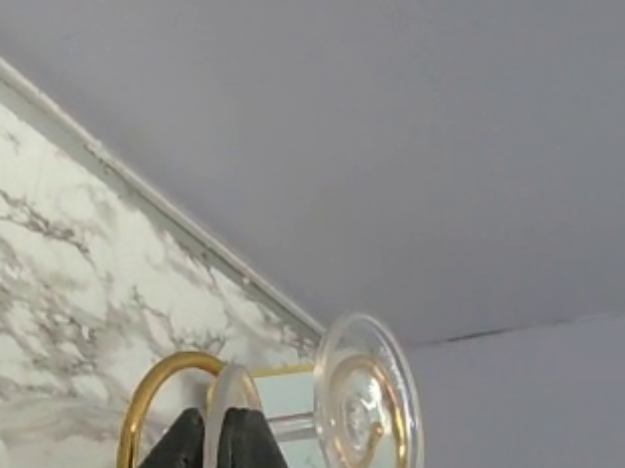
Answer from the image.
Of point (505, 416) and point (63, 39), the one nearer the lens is point (63, 39).
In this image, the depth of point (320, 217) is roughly 0.83 meters.
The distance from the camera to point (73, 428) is 0.58 meters.
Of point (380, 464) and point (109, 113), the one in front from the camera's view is point (380, 464).
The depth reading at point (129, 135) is 0.72 meters.
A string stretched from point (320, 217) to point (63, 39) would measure 0.32 meters.
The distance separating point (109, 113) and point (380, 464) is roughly 0.51 meters.
